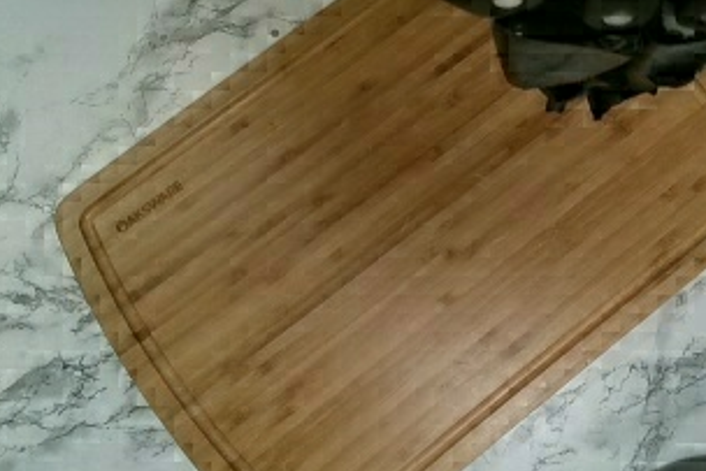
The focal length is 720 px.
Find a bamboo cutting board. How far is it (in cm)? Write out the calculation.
Position in the image: (416, 249)
Opposite edges: (283, 37), (551, 393)
Span in pixels = √((551 - 283)² + (393 - 37)²) = 446 px
Physical span ≈ 29.7 cm
Depth = focal length · physical span / span in pixels = 720 · 29.7 / 446 = 47.9 cm
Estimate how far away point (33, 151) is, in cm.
49.1
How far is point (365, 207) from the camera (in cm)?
46.7
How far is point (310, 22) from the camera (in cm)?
49.1
